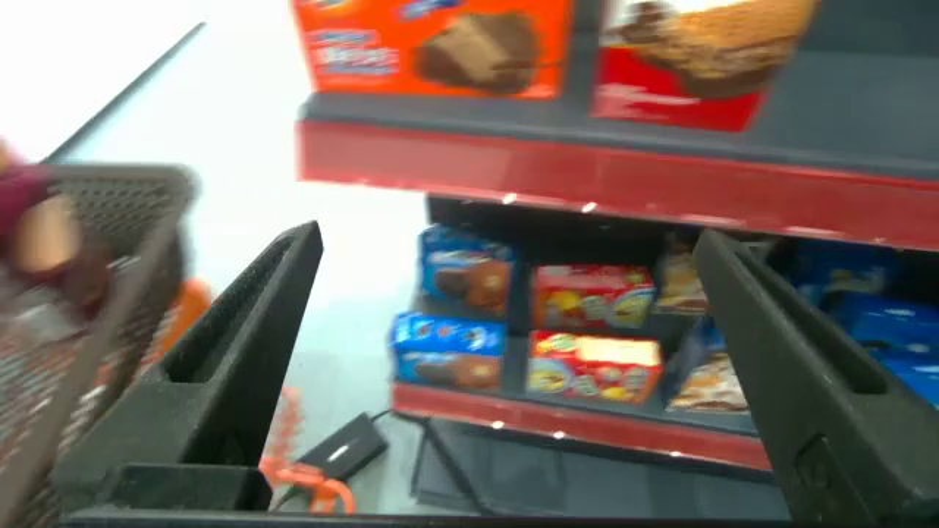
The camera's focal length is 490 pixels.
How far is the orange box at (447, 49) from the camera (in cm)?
31.8
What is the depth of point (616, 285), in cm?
60.3
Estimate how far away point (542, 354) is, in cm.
56.5
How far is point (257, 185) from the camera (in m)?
1.504
